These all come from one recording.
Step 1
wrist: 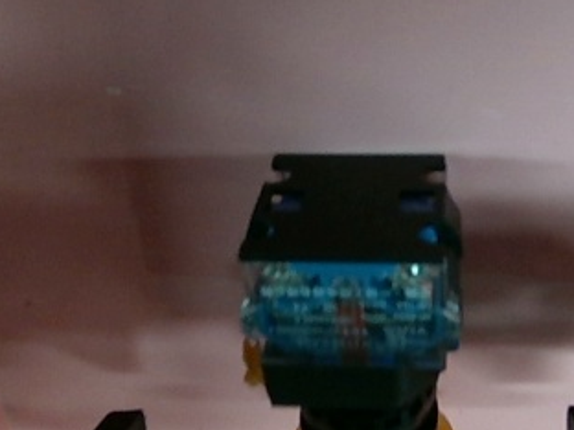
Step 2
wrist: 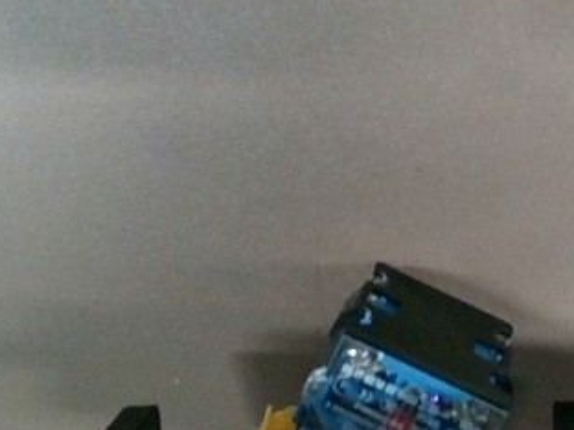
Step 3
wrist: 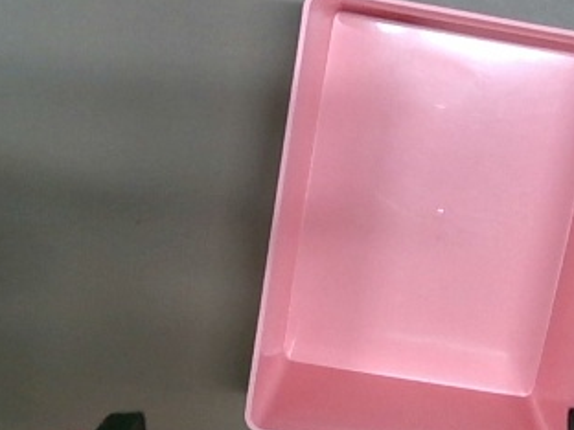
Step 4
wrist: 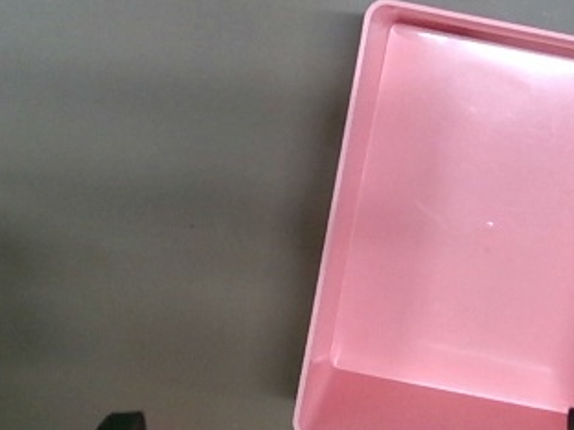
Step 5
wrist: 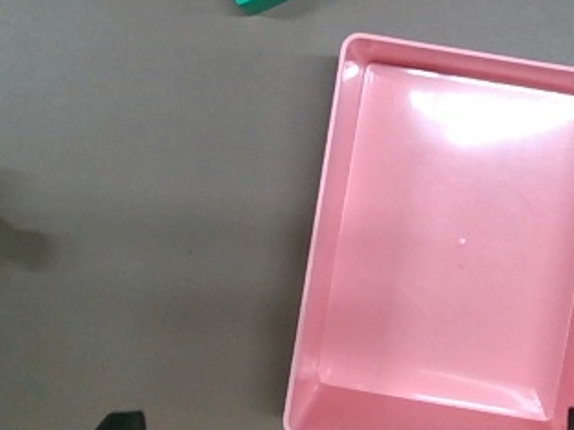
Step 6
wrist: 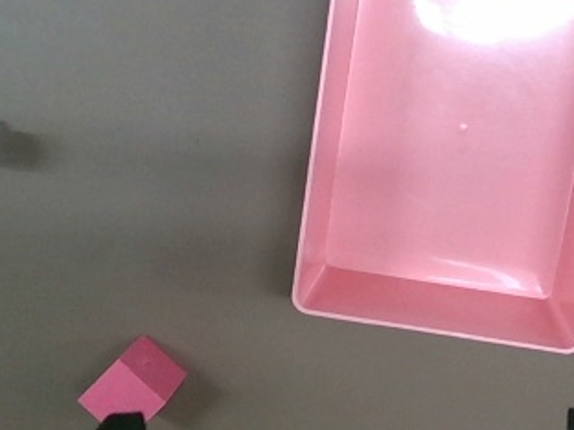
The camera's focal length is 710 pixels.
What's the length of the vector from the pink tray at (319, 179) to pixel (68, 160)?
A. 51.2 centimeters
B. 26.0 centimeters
B. 26.0 centimeters
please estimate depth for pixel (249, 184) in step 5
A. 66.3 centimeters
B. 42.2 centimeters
A. 66.3 centimeters
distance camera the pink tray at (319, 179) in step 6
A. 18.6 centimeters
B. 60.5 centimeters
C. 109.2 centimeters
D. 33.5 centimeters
B. 60.5 centimeters
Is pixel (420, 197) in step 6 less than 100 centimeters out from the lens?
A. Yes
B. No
A. Yes
